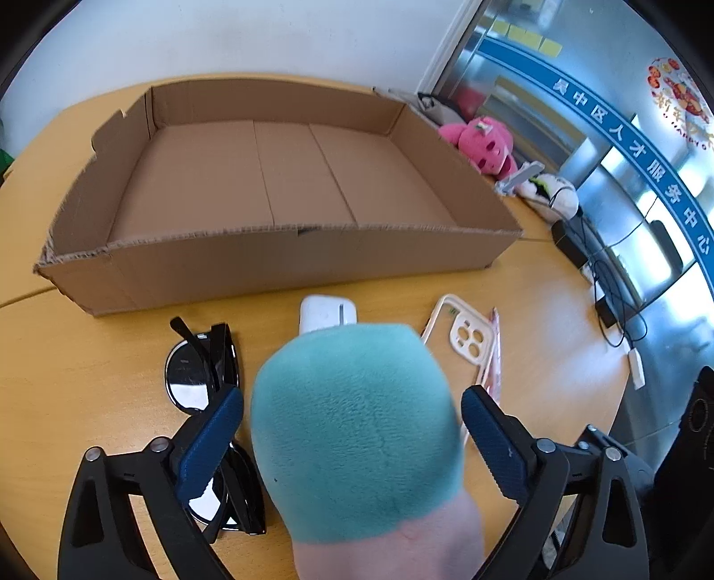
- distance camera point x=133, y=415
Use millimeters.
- About 130 millimetres
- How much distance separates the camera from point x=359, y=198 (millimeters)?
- About 317 millimetres
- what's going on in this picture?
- a gripper is over a wooden table with a teal and pink plush item between its jaws, with an open cardboard box, black sunglasses, a phone case and some other things around it.
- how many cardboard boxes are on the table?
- just one
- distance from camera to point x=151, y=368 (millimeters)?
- About 151 millimetres
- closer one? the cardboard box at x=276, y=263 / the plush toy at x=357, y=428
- The plush toy
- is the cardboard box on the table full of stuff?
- no, it's empty
